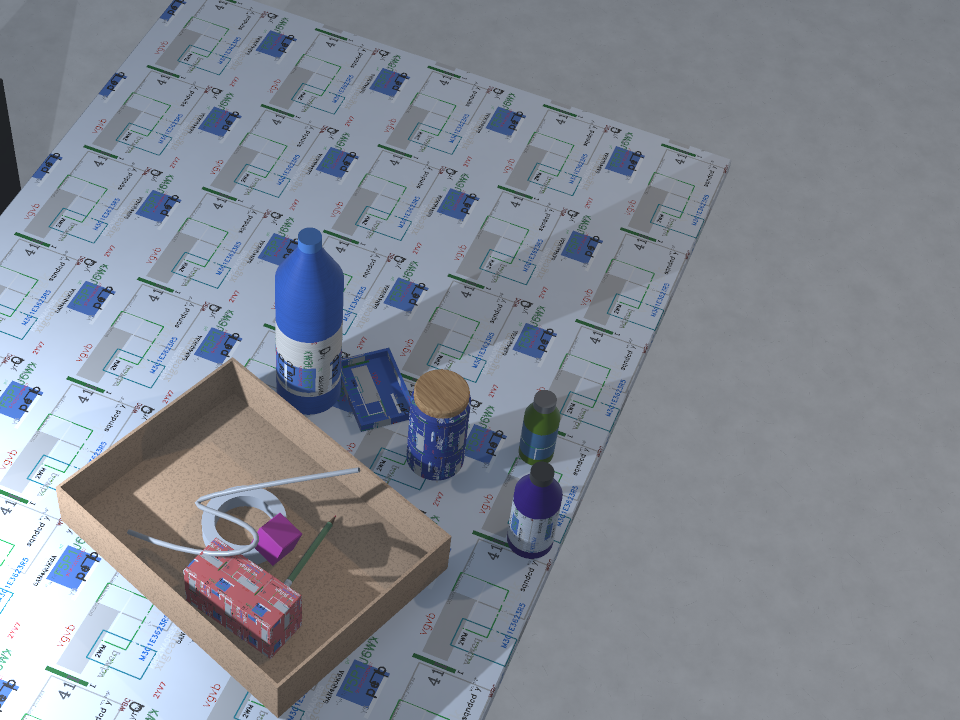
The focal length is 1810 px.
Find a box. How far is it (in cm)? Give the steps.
Pixel: (243, 598)
Endpoints: (192, 561), (293, 632)
Span in the image = sqrt((293 - 192)^2 + (632 - 561)^2) = 123 px
Physical span ≈ 15.2 cm
Depth = focal length * physical span / span in the image = 1810 * 15.2 / 123 = 223.7 cm
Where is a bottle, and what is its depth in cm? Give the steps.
Pixel: (535, 512)
Endpoints: (512, 506), (558, 514)
Span in the image = sqrt((558 - 512)^2 + (514 - 506)^2) = 47 px
Physical span ≈ 5.9 cm
Depth = focal length * physical span / span in the image = 1810 * 5.9 / 47 = 227.2 cm
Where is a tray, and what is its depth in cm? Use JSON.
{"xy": [375, 389], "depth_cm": 249.4}
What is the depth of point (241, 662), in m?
2.153
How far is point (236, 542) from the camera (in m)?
2.322
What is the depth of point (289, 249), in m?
2.646
